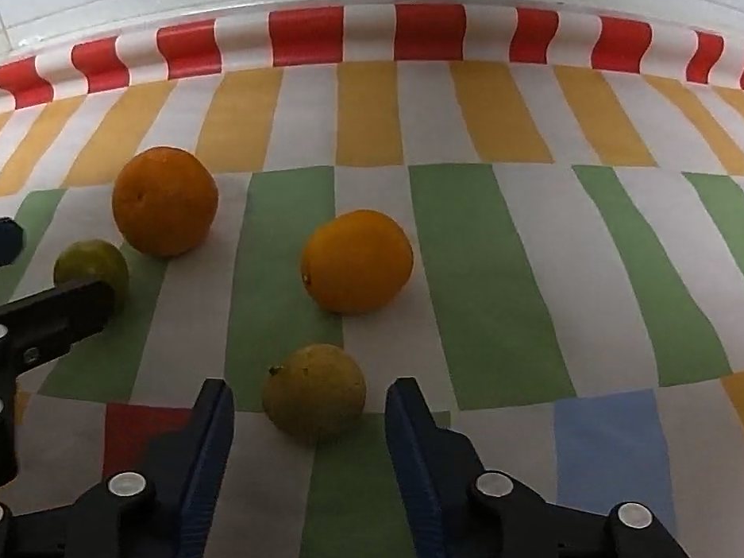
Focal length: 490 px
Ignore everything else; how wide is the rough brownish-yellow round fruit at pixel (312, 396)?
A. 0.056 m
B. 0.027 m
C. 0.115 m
B
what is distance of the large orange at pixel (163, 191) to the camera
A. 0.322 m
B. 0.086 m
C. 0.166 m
C
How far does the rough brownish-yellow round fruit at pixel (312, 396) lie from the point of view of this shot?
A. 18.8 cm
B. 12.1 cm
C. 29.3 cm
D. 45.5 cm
B
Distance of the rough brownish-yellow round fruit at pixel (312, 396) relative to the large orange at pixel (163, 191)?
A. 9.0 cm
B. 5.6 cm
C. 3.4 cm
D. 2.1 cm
A
